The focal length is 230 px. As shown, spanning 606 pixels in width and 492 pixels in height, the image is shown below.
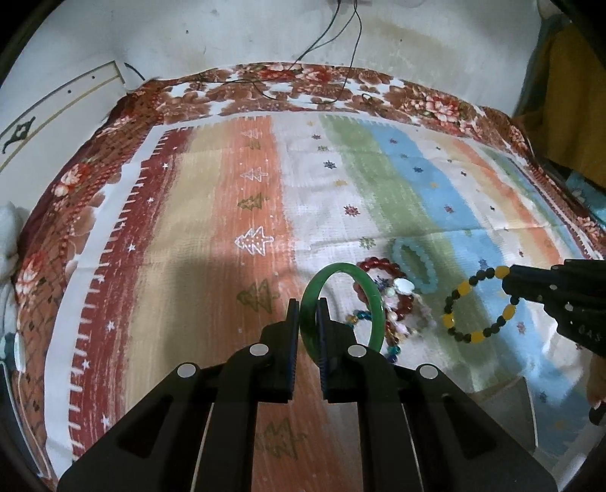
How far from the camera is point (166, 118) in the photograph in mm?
476

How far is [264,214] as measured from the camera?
28.9 cm

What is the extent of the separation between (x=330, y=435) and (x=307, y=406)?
0.03m

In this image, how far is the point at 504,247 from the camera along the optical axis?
305mm

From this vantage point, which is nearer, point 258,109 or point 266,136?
point 266,136

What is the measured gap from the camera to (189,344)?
0.18 m

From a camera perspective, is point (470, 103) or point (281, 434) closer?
point (281, 434)

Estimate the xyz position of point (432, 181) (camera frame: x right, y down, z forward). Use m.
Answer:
(0.247, -0.135, 0.395)

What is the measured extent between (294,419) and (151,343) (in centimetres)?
14.7

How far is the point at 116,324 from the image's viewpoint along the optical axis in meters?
0.17

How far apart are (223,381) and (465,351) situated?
0.25 meters

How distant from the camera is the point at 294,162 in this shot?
371 mm

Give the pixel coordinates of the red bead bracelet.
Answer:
(380, 267)

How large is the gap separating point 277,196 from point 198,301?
176 mm

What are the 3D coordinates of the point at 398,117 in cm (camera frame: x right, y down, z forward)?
(29.2, -42.2, 61.4)

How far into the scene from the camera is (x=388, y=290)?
0.757 ft

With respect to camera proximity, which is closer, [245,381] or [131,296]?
[245,381]

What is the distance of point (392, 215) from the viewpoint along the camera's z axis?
0.32m

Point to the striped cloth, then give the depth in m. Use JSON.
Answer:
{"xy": [227, 197], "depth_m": 0.305}

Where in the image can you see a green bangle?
(373, 302)
